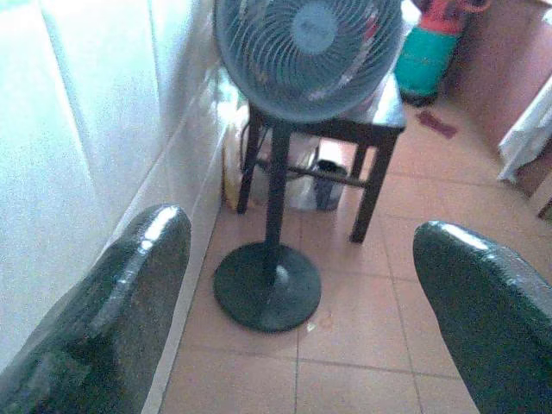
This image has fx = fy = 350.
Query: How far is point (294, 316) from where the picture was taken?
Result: Roughly 0.861 metres
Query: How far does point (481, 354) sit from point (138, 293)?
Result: Roughly 0.071 metres
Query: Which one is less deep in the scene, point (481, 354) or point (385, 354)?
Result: Point (481, 354)
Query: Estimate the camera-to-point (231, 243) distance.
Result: Roughly 1.023 metres
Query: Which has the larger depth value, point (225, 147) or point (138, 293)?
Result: Point (225, 147)
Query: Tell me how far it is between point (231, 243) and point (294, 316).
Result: Roughly 0.289 metres
